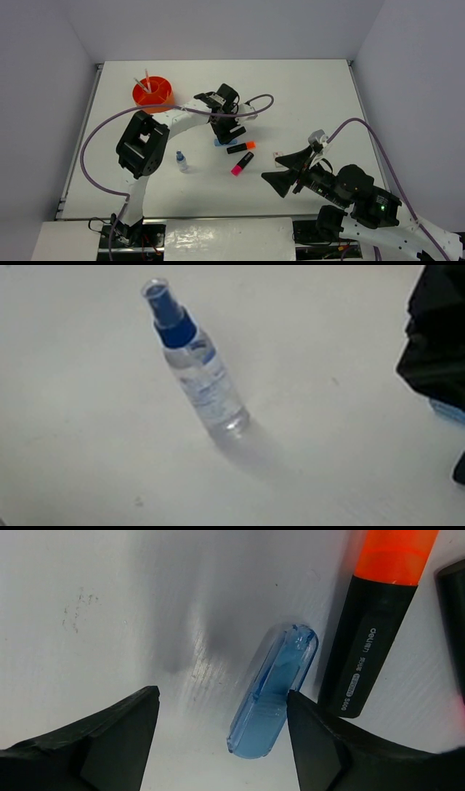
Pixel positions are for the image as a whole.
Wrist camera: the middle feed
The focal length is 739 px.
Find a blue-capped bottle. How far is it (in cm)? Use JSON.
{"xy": [199, 367], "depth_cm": 46.3}
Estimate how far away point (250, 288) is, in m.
0.59
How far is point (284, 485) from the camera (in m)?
0.48
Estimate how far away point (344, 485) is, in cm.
46.0
